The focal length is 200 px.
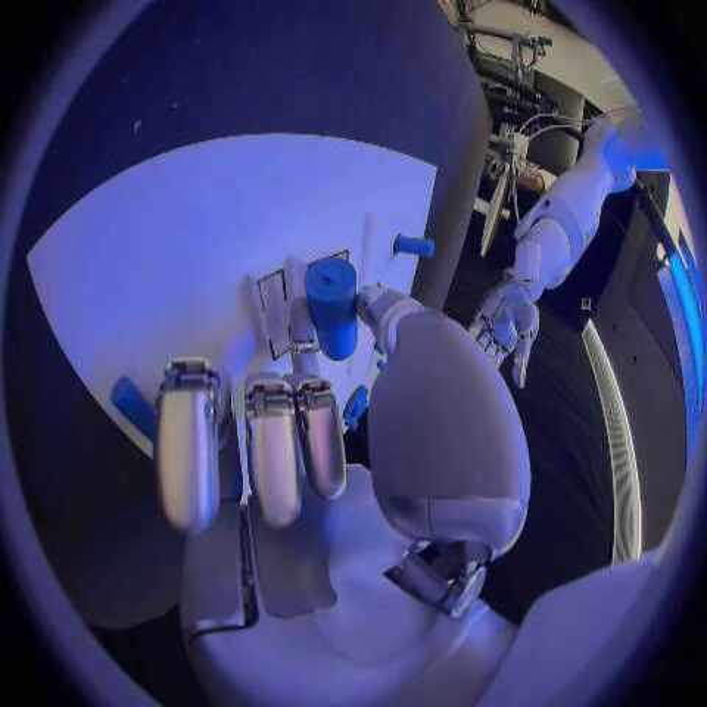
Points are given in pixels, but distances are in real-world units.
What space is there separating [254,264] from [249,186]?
0.04 m

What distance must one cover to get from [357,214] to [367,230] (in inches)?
0.86

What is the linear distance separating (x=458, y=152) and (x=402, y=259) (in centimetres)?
23.6

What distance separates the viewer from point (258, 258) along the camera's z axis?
113mm

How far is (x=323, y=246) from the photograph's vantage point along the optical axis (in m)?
0.15

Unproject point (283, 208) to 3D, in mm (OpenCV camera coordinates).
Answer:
(-41, -74, 110)

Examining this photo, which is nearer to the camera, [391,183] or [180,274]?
[180,274]

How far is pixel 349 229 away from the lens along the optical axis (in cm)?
16.2

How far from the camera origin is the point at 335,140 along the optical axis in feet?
0.36

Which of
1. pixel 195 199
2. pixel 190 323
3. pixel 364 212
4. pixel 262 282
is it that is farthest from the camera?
pixel 364 212

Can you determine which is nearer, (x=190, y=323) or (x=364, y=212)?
(x=190, y=323)

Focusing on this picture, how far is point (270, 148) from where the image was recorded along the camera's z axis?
0.279 feet

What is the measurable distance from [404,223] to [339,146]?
0.13m

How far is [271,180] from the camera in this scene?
96mm

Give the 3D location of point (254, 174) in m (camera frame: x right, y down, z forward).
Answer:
(-0.053, -0.080, 0.087)

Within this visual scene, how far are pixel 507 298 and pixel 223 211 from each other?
420 millimetres

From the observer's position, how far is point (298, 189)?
0.363ft

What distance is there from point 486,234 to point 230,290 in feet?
5.87

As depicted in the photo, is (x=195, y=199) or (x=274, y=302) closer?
(x=195, y=199)

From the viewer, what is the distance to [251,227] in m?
0.10

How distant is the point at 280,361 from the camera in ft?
0.55

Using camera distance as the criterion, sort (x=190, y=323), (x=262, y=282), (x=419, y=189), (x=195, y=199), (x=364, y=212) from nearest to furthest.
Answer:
(x=195, y=199), (x=190, y=323), (x=262, y=282), (x=364, y=212), (x=419, y=189)

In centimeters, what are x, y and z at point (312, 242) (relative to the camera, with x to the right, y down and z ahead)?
(-2.6, -6.7, 14.0)
